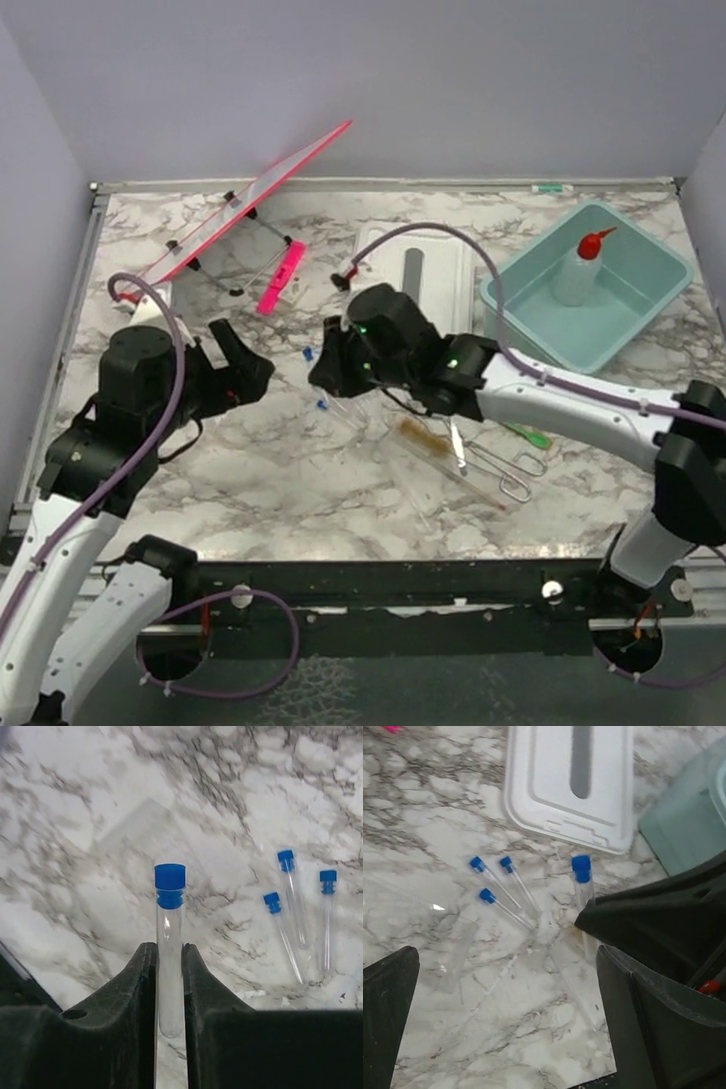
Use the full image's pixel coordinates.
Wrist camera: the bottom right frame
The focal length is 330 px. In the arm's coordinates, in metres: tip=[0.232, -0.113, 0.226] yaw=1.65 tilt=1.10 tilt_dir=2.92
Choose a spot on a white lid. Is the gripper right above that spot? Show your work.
White lid: at (571, 782)
Spot straight below the gripper: (411, 957)
Offset right in the picture ≈ 0.195 m
Offset up in the picture ≈ 0.232 m
Picture right, in the arm's axes = (cos(yaw), sin(yaw)) = (cos(1.65), sin(1.65)) = (-0.079, 0.997)
Picture up, in the arm's axes = (-sin(yaw), cos(yaw)) = (-0.997, -0.079)
Move = offset right · picture right + offset up · picture up = 0.195 · (-0.079, 0.997) + 0.232 · (-0.997, -0.079) = (-0.247, 0.176) m
Target = tip + move = (0.232, -0.113) + (-0.247, 0.176) = (-0.015, 0.063) m
Distance to move = √((-0.247)² + 0.176²) = 0.303 m
Lined up (within 0.02 m)? 0.303 ≥ 0.02, so no
